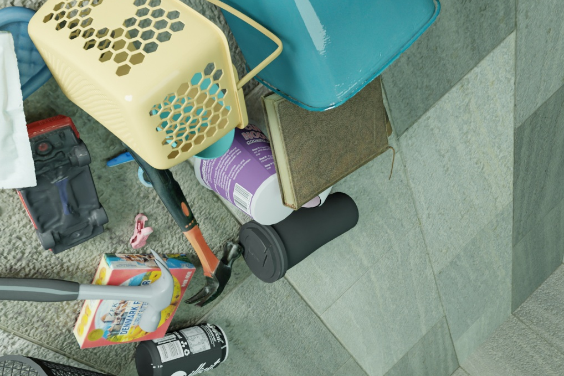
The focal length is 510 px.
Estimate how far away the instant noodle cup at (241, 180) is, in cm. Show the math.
Opposite edges: (236, 129), (290, 213)
Physical size across the line of sight ≈ 14.1 cm
Apparent size = sqrt((290 - 236)^2 + (213 - 129)^2) = 100 px
Depth = focal length * physical size / apparent size = 510 * 14.1 / 100 = 71.9 cm
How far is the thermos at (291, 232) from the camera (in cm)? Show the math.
Opposite edges: (242, 255), (359, 216)
Physical size across the line of sight ≈ 21.1 cm
Apparent size = sqrt((359 - 242)^2 + (255 - 216)^2) = 123 px
Depth = focal length * physical size / apparent size = 510 * 21.1 / 123 = 87.5 cm
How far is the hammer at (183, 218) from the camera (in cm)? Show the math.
Opposite edges: (137, 154), (191, 304)
Physical size across the line of sight ≈ 22.1 cm
Apparent size = sqrt((191 - 137)^2 + (304 - 154)^2) = 159 px
Depth = focal length * physical size / apparent size = 510 * 22.1 / 159 = 70.9 cm
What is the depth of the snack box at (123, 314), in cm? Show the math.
Opposite edges: (80, 346), (193, 264)
Physical size across the line of sight ≈ 21.0 cm
Apparent size = sqrt((193 - 80)^2 + (346 - 264)^2) = 140 px
Depth = focal length * physical size / apparent size = 510 * 21.0 / 140 = 76.5 cm
